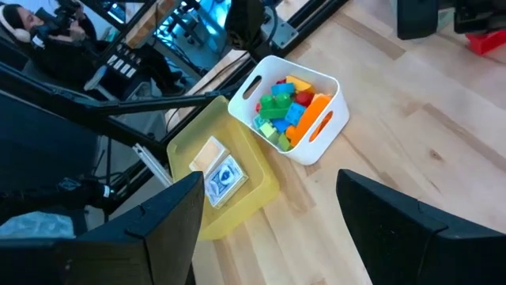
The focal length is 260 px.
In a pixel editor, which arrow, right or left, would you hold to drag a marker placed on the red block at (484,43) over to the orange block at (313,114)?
left

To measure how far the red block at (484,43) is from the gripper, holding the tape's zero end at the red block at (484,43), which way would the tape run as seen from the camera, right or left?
left

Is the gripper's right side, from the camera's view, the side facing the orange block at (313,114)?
yes

